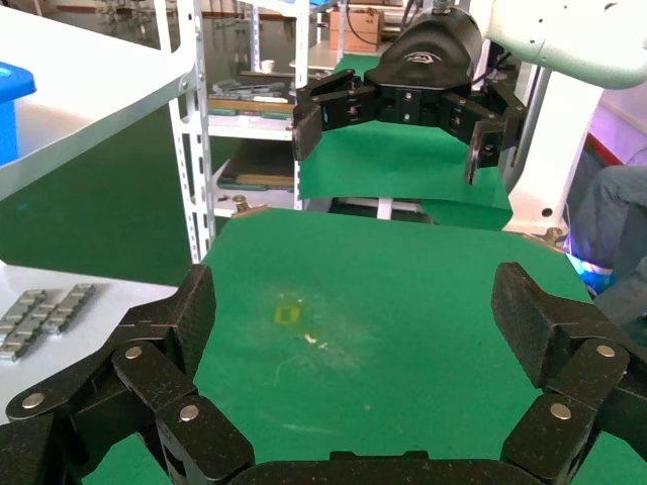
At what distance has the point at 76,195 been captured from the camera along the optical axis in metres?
2.422

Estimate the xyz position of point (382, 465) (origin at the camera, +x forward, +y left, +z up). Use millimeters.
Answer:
(71, -10, -37)

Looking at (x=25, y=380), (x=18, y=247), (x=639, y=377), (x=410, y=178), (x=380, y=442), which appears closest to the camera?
(x=639, y=377)

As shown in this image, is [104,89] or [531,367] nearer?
[531,367]

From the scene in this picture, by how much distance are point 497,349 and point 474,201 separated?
2.818 feet

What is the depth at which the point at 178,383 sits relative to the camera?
0.097 m

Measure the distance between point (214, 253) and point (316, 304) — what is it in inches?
7.97

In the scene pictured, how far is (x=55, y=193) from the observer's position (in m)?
2.423

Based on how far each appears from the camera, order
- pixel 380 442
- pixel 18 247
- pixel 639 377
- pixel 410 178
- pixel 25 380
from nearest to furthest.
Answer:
pixel 639 377 → pixel 380 442 → pixel 25 380 → pixel 410 178 → pixel 18 247

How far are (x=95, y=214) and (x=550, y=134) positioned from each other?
2.218 m

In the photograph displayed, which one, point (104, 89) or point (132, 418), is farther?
point (104, 89)

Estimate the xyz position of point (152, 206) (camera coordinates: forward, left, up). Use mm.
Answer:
(2358, 922, 192)

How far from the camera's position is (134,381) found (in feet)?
0.321

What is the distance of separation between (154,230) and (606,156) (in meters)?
3.296

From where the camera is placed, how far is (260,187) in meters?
1.868

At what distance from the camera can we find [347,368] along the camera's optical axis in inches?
20.87

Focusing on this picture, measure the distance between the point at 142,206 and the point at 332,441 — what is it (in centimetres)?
218.0

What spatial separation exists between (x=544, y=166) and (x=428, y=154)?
927 millimetres

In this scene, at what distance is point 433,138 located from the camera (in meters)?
1.302

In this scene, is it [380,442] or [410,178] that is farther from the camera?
[410,178]

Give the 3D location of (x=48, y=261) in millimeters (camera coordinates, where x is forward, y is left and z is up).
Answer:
(1927, 1220, -83)

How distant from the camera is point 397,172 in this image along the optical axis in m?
1.357

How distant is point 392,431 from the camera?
460 mm
